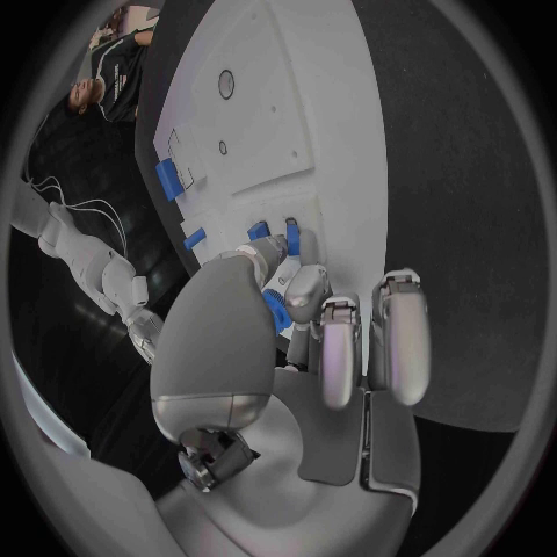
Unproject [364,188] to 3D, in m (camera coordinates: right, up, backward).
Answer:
(0.057, 0.049, -0.090)

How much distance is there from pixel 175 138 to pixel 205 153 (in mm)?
52

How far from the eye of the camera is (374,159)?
77mm

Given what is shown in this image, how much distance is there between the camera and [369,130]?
0.226ft

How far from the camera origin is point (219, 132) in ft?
0.41

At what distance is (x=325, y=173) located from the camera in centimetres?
10.2

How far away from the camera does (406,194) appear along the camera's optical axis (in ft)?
0.25

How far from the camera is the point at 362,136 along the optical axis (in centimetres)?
7.3

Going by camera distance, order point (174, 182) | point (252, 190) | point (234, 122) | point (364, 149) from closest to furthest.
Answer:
point (364, 149) → point (234, 122) → point (252, 190) → point (174, 182)

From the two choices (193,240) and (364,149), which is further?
(193,240)

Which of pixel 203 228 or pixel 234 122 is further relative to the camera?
pixel 203 228

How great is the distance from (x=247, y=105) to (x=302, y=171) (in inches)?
2.50

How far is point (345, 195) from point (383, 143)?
0.04 m

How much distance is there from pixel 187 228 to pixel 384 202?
0.33 meters

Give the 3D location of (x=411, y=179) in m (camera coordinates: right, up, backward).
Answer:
(0.080, 0.049, -0.069)

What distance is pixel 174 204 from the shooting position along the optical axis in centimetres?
32.4

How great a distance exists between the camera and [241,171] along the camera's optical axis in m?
0.14

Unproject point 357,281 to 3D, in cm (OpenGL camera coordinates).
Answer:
(7.1, -0.2, -13.3)

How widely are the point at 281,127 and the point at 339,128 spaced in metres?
0.04

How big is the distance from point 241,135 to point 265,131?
0.03 metres

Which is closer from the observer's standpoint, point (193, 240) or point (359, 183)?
point (359, 183)

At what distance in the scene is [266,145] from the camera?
0.11 m

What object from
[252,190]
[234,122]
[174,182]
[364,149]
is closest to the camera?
[364,149]
